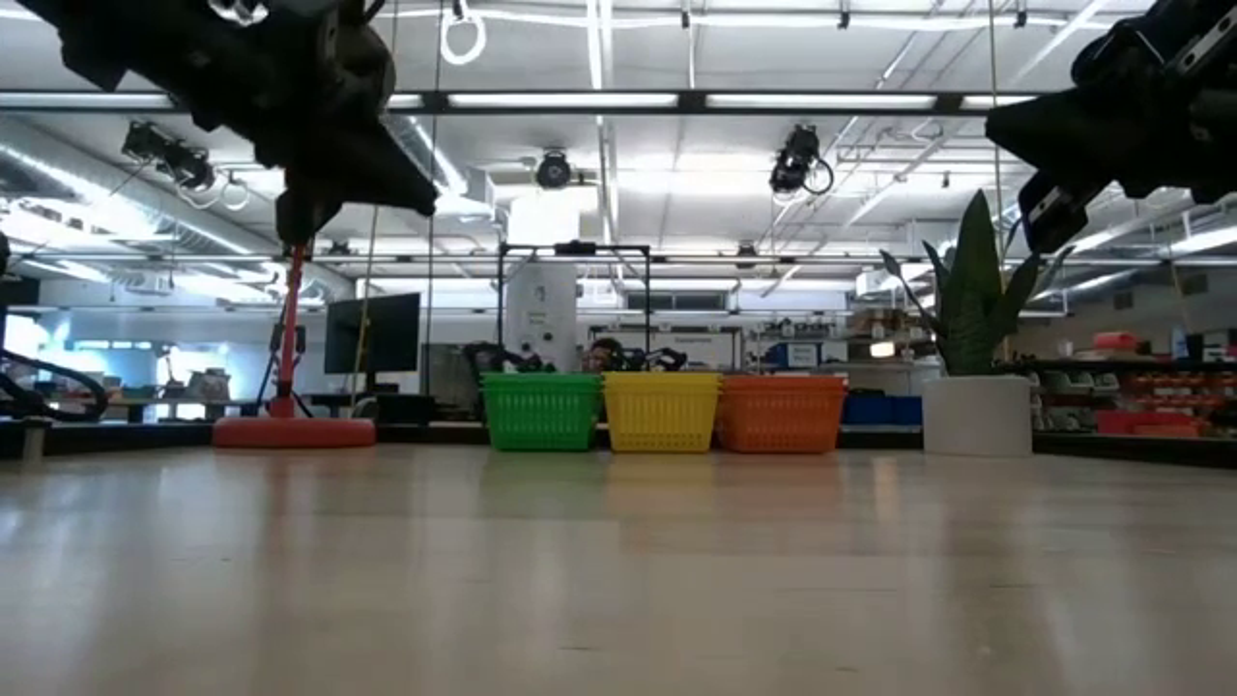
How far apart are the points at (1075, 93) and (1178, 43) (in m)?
0.073
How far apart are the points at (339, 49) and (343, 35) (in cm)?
1.4
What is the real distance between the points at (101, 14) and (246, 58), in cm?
8.0
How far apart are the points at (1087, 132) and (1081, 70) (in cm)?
10.9
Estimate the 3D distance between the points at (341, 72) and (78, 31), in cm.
14.6
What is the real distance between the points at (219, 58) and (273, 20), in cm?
7.7
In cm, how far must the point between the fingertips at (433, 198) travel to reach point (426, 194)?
1.0
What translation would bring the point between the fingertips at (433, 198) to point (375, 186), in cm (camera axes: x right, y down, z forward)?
-3.4, -0.6, -0.7
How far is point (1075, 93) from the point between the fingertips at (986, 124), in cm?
4.7
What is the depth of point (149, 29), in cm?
35.6
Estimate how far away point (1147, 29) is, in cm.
37.7
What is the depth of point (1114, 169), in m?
0.384
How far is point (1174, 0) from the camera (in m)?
0.363
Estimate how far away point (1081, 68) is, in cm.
42.1
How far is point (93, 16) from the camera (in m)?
0.356
